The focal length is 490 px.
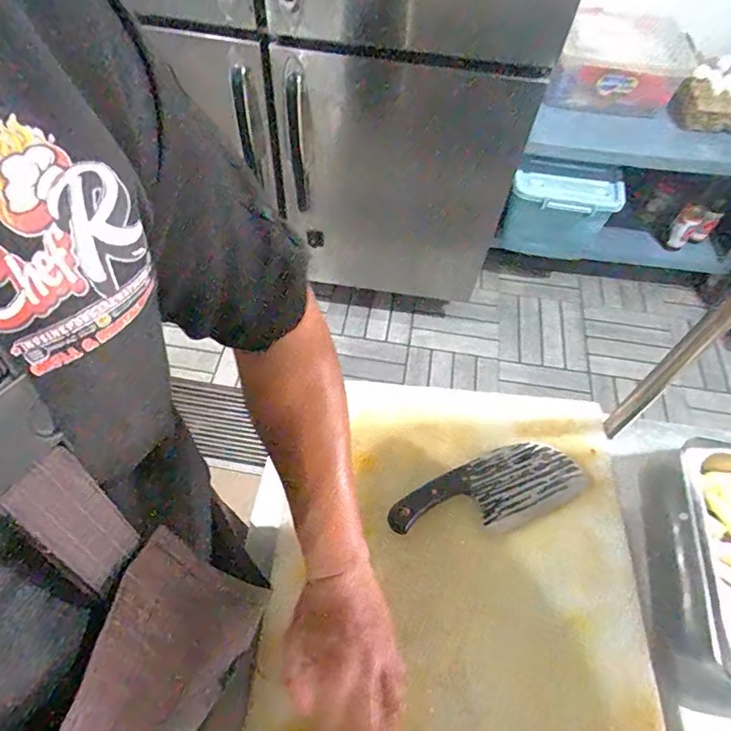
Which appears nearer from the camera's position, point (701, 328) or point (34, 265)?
point (34, 265)

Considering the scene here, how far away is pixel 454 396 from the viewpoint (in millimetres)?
672

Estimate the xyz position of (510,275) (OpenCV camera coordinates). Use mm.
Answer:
(574, -356, 1947)

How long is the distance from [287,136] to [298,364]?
0.931m

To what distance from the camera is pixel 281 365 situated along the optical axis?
42.7 centimetres

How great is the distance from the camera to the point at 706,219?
1865 mm

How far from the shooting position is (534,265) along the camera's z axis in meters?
1.890

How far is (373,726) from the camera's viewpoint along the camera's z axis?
39.3 centimetres

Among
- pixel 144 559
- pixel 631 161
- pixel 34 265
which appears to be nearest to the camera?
pixel 34 265

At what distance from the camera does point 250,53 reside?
1051 mm

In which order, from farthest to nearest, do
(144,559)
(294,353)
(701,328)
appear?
(701,328)
(294,353)
(144,559)

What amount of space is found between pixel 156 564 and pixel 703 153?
6.912 ft

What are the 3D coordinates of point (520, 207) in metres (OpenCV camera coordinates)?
(0.520, -0.529, 1.648)

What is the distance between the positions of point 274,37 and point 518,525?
1050mm

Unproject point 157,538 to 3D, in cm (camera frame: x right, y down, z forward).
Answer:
(-9.3, 7.7, 22.0)

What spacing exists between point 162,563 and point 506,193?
5.385 ft

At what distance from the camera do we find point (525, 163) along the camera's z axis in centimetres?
175.6

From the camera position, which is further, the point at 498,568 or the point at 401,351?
the point at 401,351

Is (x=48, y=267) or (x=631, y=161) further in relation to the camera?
(x=631, y=161)

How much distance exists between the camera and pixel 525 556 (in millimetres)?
547

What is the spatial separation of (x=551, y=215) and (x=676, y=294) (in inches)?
27.19

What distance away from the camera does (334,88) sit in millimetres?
1189

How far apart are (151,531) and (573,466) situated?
1.753 ft
